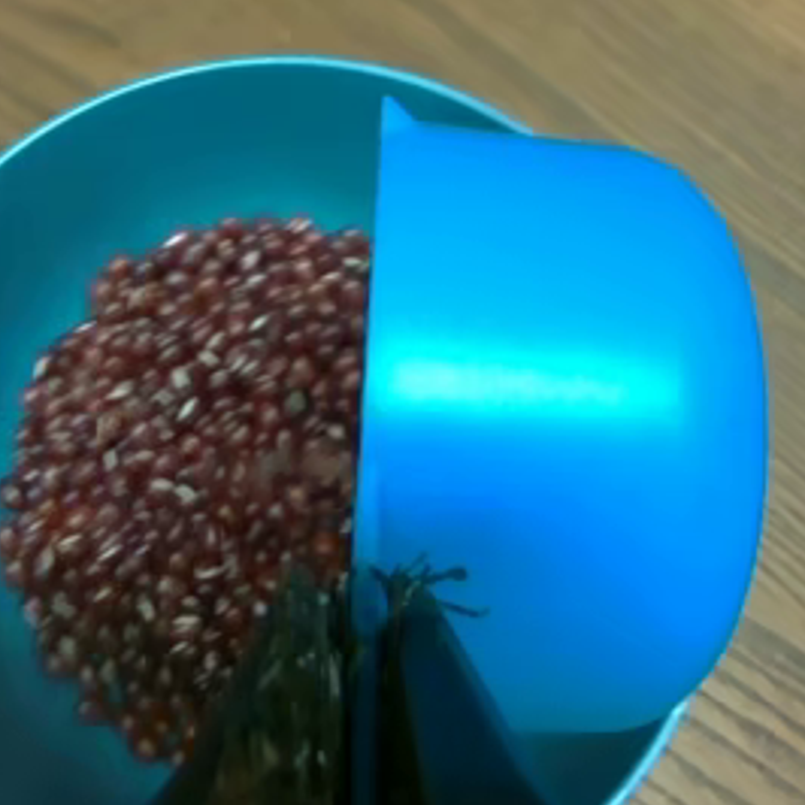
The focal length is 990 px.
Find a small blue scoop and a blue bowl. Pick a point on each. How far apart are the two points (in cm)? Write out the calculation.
Small blue scoop: at (564, 352), depth ≈ 10.0 cm
Blue bowl: at (243, 137), depth ≈ 22.8 cm
Difference across the image ≈ 6.4 cm
Depth difference = 22.8 - 10.0 = 12.8 cm
Straight-line distance = √(difference across the image² + depth difference²) = √(6.4² + 12.8²) = 14.3 cm
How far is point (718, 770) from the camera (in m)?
0.270
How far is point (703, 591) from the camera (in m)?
0.101
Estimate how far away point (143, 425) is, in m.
0.226
